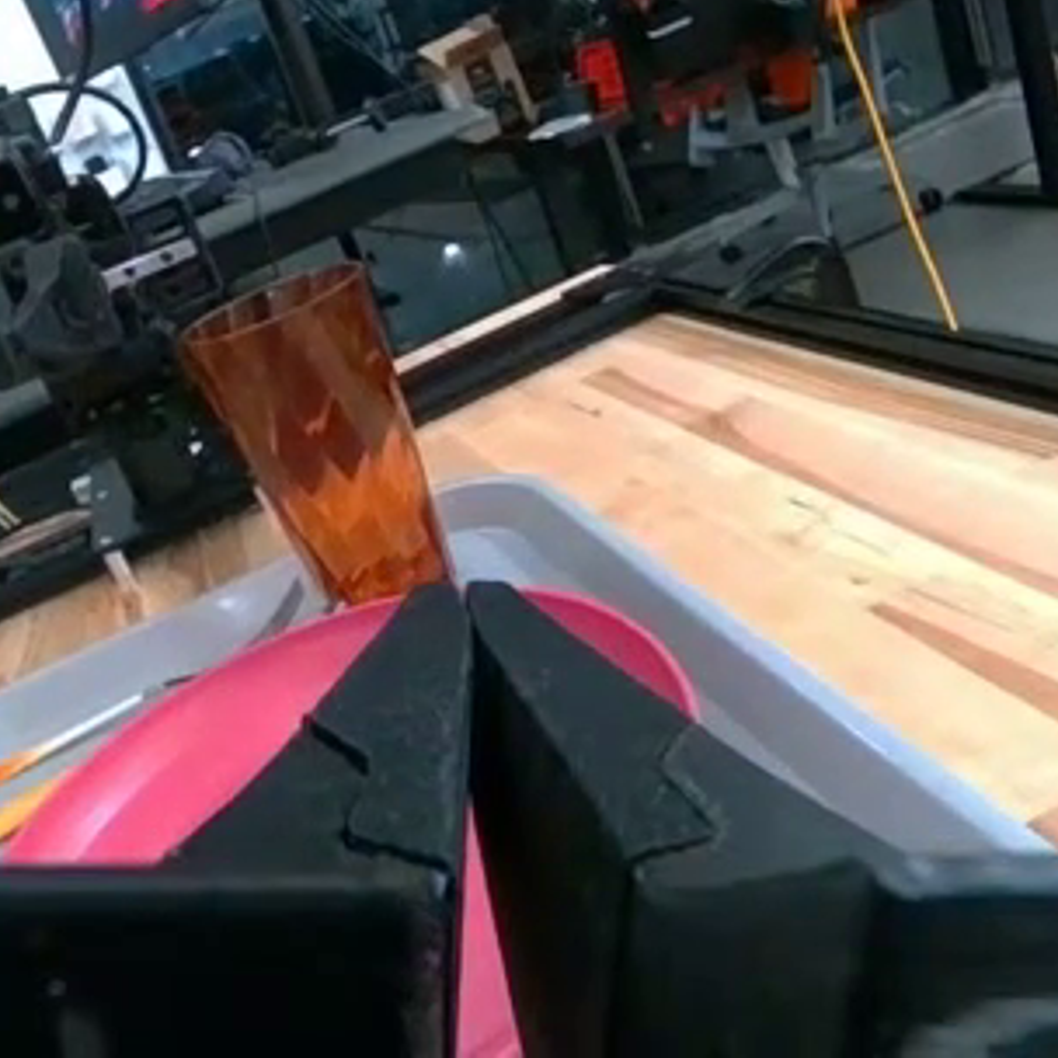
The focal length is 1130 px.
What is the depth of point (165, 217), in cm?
58.4
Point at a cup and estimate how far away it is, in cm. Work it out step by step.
Position in the image: (287, 356)
Edge pixels: (249, 464), (409, 416)
Size in pixels = sqrt((409 - 249)^2 + (464 - 416)^2) = 167 px
True size: about 7.5 cm
Depth = focal length * true size / size in pixels = 1130 * 7.5 / 167 = 50.7 cm
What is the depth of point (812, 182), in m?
3.692
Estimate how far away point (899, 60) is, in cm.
375.0
